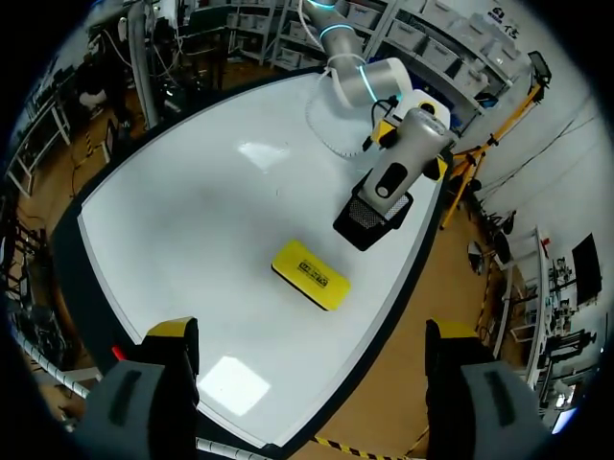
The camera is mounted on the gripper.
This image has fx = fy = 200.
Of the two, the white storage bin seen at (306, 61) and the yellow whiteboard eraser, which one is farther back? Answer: the white storage bin
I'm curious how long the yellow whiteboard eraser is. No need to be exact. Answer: 108 millimeters
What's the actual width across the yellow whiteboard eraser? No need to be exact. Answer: 50 millimeters
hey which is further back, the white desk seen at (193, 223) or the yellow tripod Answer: the yellow tripod
